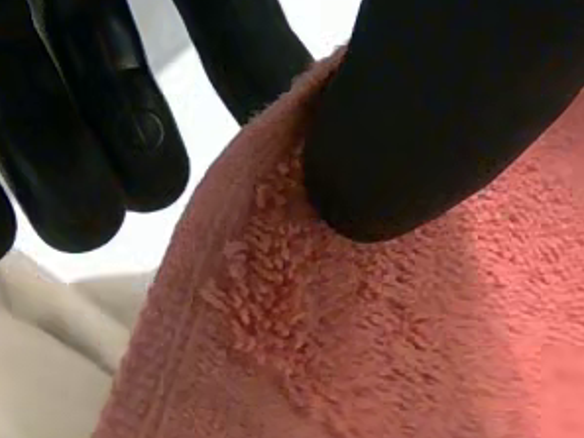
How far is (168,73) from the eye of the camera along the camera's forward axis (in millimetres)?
660

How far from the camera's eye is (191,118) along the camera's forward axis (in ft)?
1.993

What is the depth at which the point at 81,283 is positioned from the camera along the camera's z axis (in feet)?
1.292

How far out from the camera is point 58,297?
0.338 m

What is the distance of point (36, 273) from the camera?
35.5cm

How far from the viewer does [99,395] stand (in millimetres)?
274
